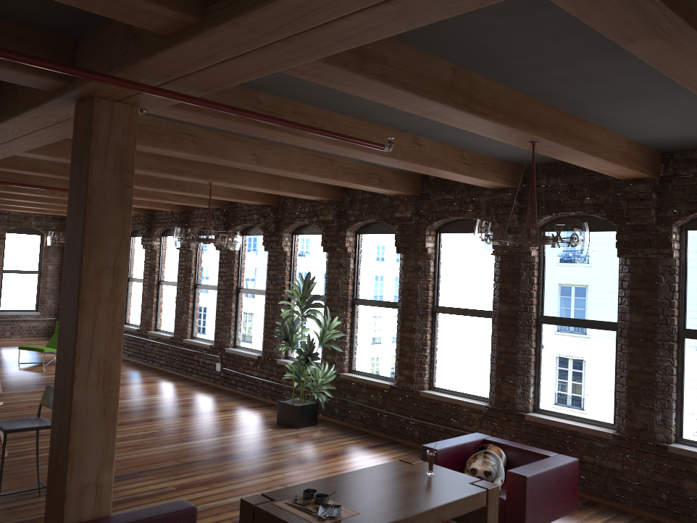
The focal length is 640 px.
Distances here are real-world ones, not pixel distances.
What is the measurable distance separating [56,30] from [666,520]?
6.23 metres

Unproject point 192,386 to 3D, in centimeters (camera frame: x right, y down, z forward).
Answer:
(-271, 217, 1124)

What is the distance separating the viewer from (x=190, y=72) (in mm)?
3217

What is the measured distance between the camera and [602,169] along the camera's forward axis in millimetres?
5575

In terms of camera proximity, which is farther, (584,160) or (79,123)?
(584,160)

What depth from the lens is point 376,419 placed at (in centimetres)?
855

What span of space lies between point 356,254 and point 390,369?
1.71 metres

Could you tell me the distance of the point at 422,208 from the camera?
8082 millimetres

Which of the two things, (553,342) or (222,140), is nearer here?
(222,140)

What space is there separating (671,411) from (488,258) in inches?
100

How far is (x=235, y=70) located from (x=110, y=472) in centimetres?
251

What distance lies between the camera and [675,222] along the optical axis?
5.88m

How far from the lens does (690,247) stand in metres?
6.00

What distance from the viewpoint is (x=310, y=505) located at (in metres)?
4.33

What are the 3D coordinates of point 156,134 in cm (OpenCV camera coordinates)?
(-169, -112, 564)

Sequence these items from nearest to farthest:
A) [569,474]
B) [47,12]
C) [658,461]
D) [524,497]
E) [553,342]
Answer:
[47,12] < [524,497] < [569,474] < [658,461] < [553,342]

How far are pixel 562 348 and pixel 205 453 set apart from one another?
410cm

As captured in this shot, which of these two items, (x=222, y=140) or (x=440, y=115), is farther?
(x=222, y=140)

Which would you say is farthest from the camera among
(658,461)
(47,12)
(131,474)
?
(131,474)

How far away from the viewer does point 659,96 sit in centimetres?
425

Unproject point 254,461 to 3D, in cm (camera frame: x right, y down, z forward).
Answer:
(-103, 218, 711)

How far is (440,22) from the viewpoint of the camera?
3.18 m

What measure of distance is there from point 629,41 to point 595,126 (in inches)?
101
